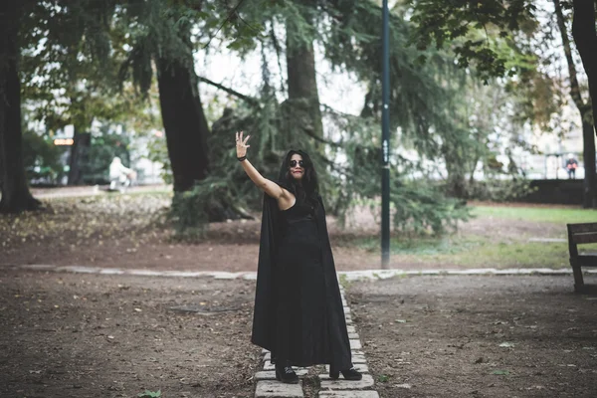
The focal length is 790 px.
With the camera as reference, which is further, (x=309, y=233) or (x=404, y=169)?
(x=404, y=169)

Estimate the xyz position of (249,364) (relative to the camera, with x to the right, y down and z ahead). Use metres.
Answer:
(-0.42, 1.43, 6.81)

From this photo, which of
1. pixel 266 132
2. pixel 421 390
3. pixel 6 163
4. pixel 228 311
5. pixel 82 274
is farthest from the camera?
pixel 6 163

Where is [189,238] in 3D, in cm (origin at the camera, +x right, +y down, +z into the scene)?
(-249, 90, 1808)

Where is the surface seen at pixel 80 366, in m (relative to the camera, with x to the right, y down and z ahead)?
(-1.81, 1.39, 6.56)

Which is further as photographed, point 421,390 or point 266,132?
point 266,132

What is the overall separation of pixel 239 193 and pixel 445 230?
4.80 meters

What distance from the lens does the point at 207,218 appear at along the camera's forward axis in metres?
17.5

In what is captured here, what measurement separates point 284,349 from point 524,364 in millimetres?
2087

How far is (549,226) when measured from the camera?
2198 cm

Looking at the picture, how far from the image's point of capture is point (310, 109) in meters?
17.2

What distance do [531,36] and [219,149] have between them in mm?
10336

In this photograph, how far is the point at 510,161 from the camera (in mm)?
29984

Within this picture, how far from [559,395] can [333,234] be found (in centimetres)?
1414

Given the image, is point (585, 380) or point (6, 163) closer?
point (585, 380)

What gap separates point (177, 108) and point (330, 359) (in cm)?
1570

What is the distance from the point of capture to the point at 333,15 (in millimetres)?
17797

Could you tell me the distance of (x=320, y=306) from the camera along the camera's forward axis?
579cm

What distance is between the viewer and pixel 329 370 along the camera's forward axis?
19.7 ft

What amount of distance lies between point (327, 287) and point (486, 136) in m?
13.8

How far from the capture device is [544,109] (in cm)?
2792

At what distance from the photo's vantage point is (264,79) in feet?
55.5

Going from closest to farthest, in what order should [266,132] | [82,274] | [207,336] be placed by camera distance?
[207,336] < [82,274] < [266,132]
